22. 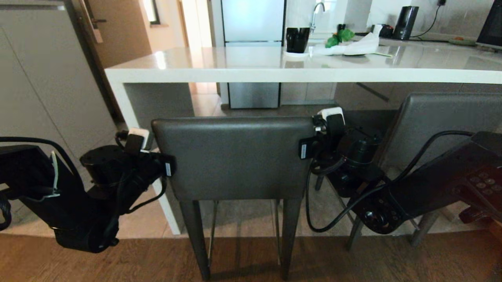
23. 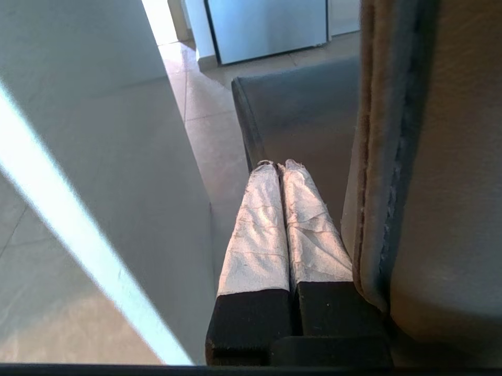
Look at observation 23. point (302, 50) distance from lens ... 82.6 in.
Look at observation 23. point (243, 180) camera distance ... 49.0 in.
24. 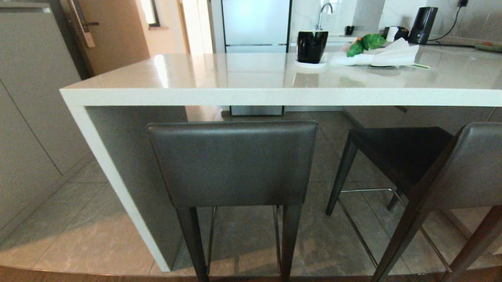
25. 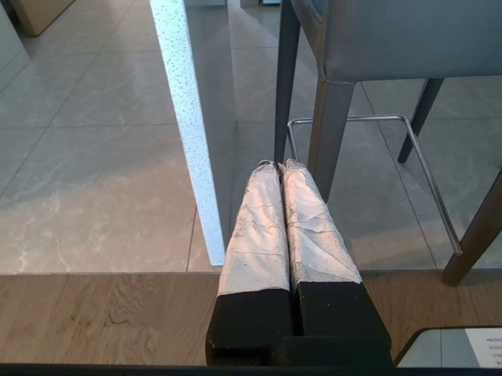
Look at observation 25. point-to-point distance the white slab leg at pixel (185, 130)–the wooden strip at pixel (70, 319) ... 20.8 in.
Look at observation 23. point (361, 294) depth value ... 3.1 in.
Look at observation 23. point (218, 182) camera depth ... 49.6 in.
